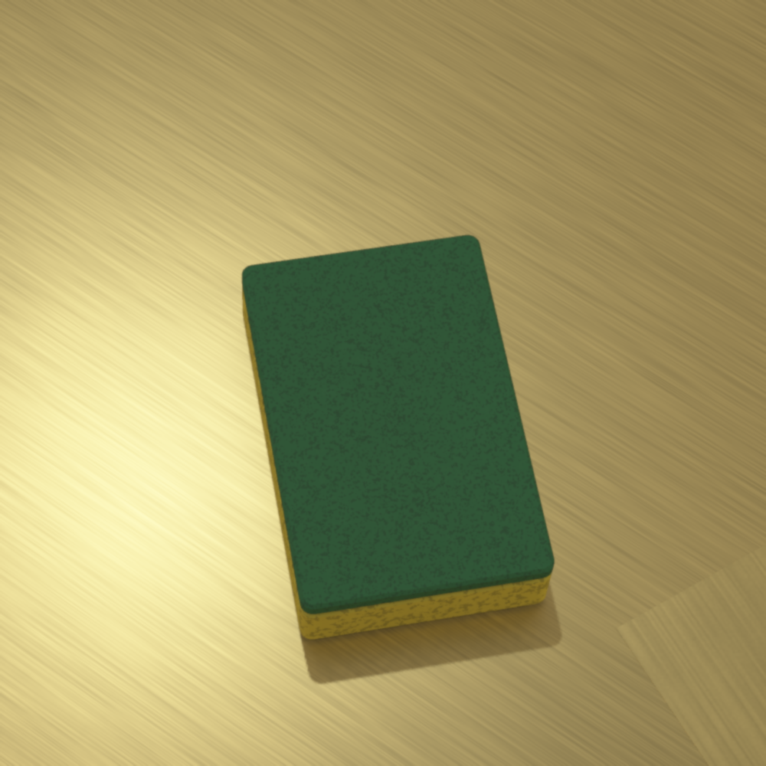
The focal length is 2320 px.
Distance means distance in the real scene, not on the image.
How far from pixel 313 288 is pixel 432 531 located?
87 millimetres

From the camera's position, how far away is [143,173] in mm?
748

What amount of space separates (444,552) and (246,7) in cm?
21.9

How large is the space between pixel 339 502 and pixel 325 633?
3.9 cm

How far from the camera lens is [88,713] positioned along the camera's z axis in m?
0.66

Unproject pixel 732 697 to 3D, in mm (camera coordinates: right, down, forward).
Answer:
(102, 91, 674)

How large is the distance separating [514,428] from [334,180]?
11.7 centimetres

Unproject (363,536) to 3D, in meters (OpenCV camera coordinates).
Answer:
(-0.006, 0.044, 0.664)

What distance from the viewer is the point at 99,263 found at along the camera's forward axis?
2.401 ft

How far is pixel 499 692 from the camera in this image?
0.67m

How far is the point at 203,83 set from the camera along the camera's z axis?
76.5 cm

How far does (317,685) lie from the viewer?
26.41 inches

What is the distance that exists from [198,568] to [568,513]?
0.368 ft

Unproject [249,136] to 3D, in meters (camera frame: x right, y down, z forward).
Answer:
(-0.044, -0.080, 0.756)

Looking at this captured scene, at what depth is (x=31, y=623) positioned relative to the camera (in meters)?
0.68

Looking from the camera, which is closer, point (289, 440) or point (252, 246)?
point (289, 440)

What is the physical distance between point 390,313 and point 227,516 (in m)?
0.08

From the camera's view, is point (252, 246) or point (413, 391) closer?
point (413, 391)

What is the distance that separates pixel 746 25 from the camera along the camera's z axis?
2.573ft

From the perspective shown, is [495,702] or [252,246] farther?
[252,246]

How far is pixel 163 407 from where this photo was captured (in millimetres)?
710
